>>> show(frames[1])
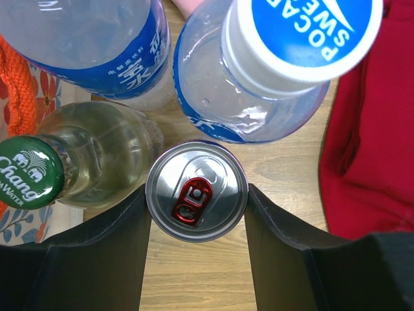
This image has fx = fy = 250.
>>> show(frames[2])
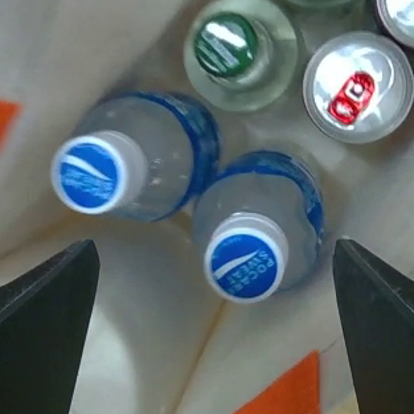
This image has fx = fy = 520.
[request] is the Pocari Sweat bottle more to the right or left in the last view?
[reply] Left
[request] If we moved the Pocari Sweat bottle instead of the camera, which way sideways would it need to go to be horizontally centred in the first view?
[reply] Left
